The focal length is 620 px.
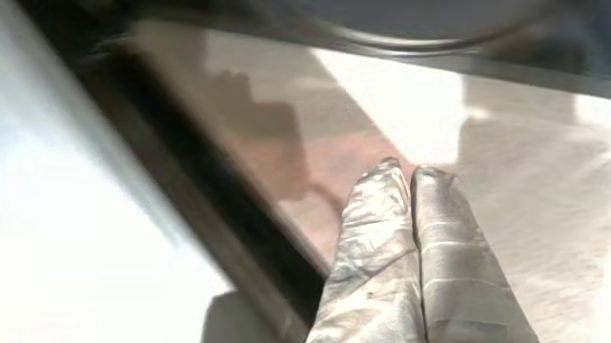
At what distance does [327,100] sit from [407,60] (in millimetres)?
62

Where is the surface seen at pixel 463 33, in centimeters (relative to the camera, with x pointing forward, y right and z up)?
(38.5, 9.8, 8.4)

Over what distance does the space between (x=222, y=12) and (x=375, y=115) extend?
12.8 centimetres

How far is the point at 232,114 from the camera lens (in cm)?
45.1

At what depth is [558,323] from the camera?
38.9 cm

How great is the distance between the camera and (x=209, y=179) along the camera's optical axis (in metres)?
0.44

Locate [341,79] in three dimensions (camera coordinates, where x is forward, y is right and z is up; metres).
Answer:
(0.444, 0.026, 0.064)

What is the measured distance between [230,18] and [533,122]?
0.729 feet

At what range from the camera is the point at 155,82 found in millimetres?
466

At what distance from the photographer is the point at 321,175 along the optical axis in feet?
1.42

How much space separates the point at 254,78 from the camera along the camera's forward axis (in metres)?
0.45

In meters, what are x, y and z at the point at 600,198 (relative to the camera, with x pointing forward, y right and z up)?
(0.402, 0.197, -0.018)

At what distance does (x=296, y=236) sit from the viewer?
1.391ft

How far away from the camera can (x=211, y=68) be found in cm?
46.0

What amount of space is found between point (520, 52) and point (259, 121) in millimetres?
181

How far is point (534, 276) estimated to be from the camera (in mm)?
398

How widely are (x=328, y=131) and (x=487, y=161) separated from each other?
0.364 feet
